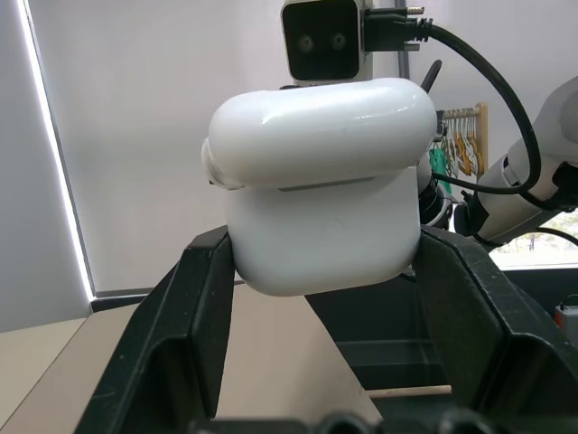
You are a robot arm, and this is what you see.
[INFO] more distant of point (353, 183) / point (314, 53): Point (314, 53).
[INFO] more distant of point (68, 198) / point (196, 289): Point (68, 198).
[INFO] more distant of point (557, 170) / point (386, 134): Point (557, 170).
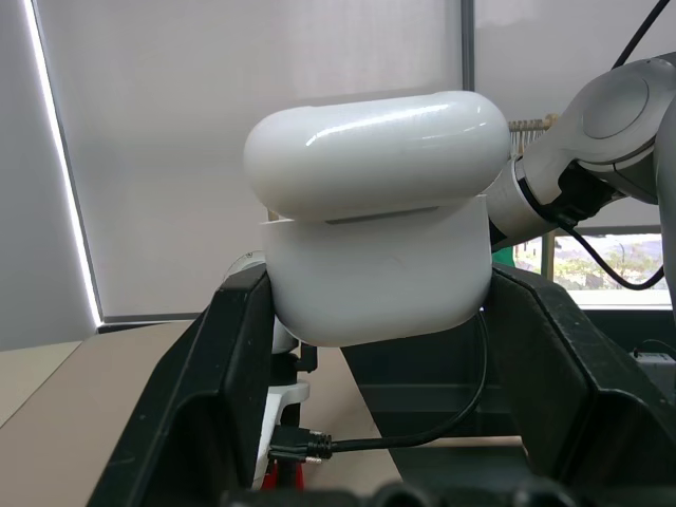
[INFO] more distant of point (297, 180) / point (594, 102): Point (594, 102).
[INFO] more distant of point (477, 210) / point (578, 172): Point (578, 172).
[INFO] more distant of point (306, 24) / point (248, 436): Point (306, 24).
